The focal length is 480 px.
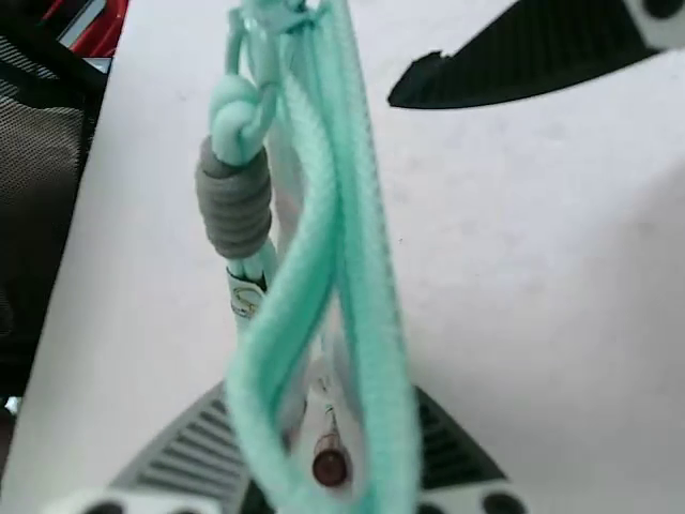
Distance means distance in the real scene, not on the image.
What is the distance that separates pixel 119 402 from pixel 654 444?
403 millimetres

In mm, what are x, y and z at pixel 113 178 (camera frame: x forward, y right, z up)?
(487, -230, 78)

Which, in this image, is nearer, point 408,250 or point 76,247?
point 408,250

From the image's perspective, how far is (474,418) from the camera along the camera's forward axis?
27.1 centimetres

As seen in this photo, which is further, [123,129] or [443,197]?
[123,129]

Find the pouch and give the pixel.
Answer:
[359,246]

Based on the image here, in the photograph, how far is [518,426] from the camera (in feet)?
0.85

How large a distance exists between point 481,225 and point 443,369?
8.9 centimetres

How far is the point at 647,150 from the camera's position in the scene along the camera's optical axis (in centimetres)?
24.9

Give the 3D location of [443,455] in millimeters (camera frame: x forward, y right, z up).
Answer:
(113, 23, -46)

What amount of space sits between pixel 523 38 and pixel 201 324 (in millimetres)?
345

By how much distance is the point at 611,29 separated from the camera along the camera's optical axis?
0.09m

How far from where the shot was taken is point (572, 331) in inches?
9.97

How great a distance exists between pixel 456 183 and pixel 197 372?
0.25 m

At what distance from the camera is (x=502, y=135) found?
29.5 centimetres

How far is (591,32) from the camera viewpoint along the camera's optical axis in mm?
97

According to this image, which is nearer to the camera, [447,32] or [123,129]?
[447,32]

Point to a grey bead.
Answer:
(232, 199)

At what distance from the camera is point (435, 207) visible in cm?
30.6
